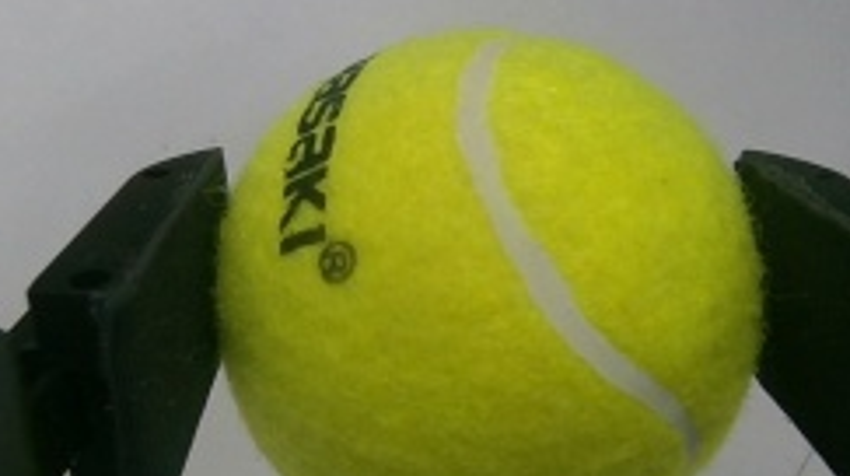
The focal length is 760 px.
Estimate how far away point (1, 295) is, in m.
0.191
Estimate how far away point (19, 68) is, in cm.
22.4
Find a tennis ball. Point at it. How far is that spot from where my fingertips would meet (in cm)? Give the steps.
Where the fingertips would meet: at (464, 237), depth ≈ 10.8 cm
Tennis ball: at (487, 260), depth ≈ 6.3 cm
Ahead = object depth − fingertip depth = 6.3 − 10.8 = -4.5 cm
Right of the fingertips ≈ 0.0 cm
Down from the fingertips ≈ 0.4 cm
Distance = √(ahead² + right² + down²) = √((-4.5)² + 0.0² + 0.4²) = 4.5 cm
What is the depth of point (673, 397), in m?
0.068
